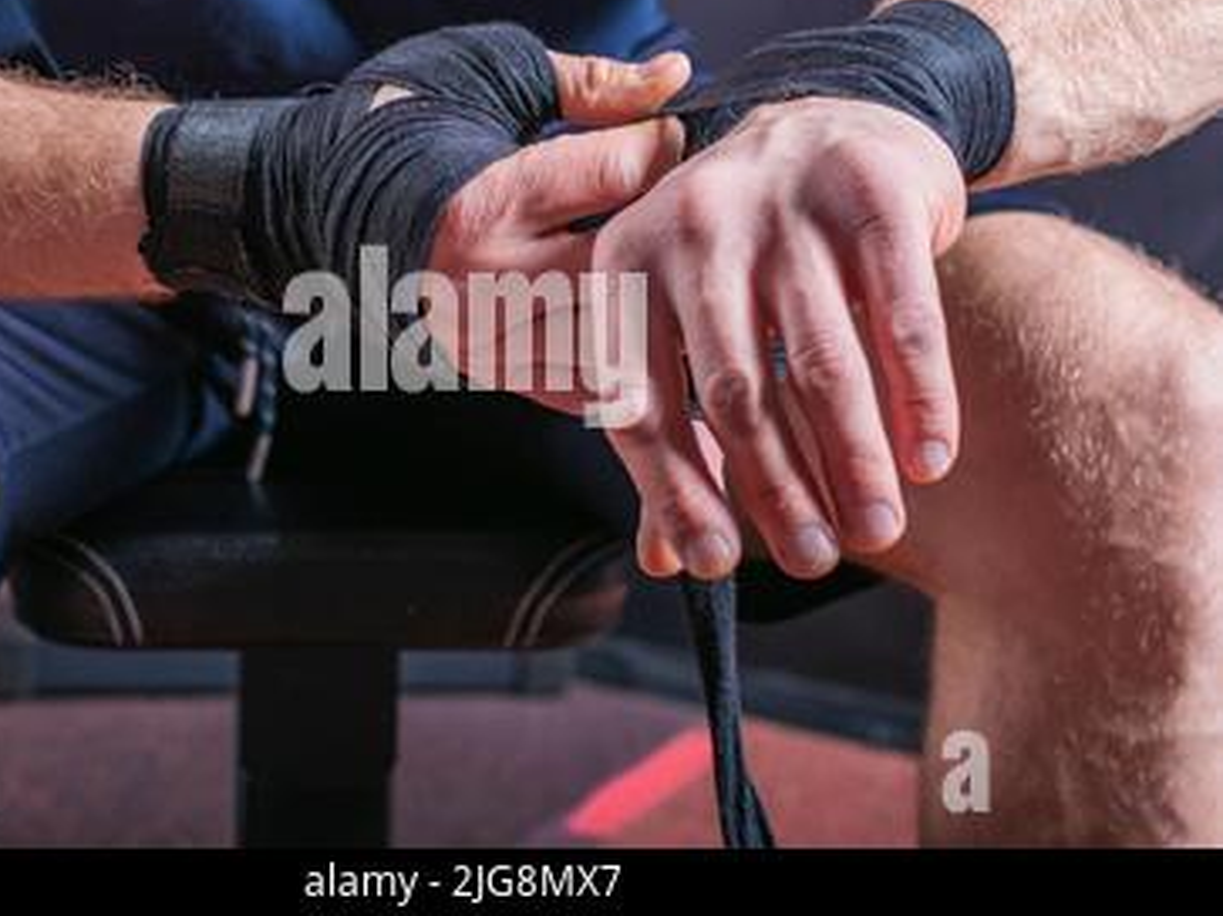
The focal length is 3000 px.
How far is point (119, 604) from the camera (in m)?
1.143
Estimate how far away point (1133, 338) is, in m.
1.063
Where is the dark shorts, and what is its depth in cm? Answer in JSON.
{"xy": [180, 405], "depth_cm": 124.8}
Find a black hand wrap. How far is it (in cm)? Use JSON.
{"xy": [338, 163], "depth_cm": 99.4}
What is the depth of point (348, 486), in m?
1.203
